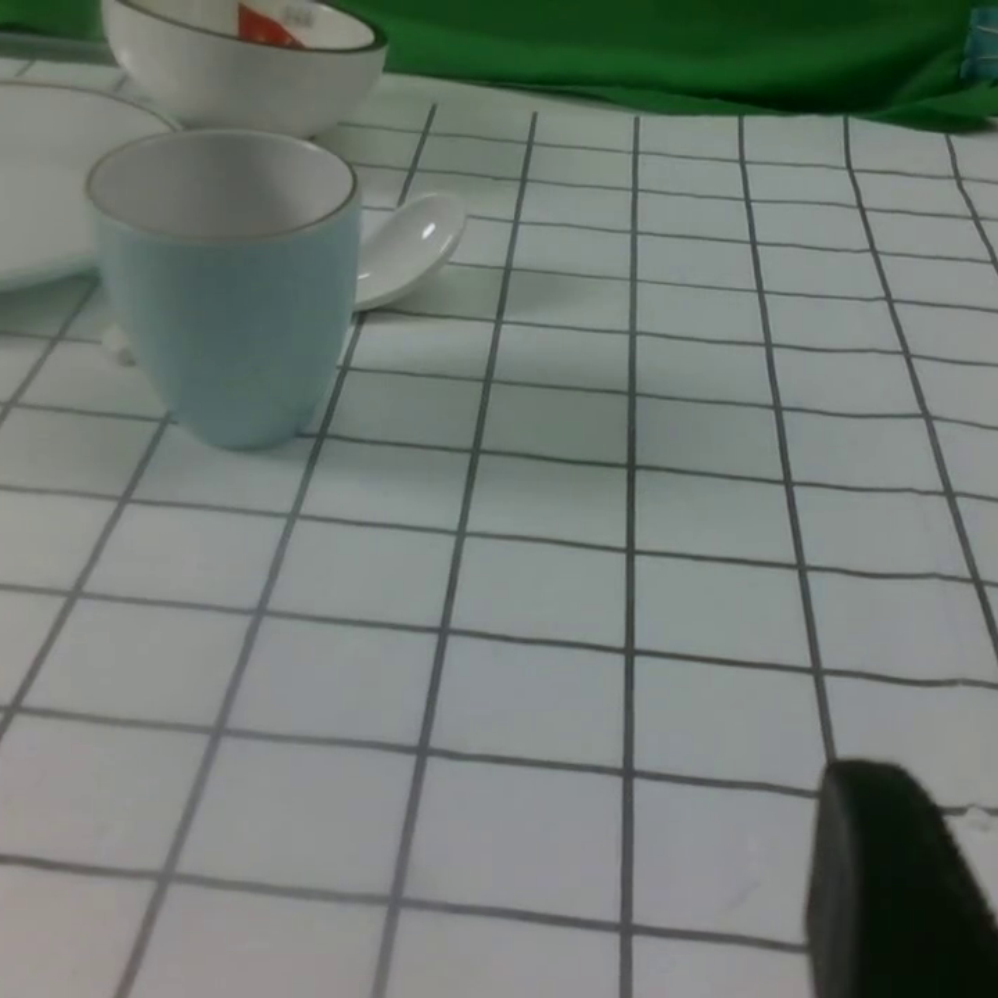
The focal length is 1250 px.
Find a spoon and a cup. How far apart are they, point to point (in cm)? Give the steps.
Spoon: at (412, 244), depth ≈ 45.0 cm
Cup: at (228, 205), depth ≈ 38.1 cm
Difference across the image ≈ 4.9 cm
Depth difference = 45.0 - 38.1 = 6.9 cm
Total distance = √(difference across the image² + depth difference²) = √(4.9² + 6.9²) = 8.5 cm
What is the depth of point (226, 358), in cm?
34.8
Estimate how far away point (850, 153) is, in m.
0.592
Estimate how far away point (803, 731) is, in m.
0.308
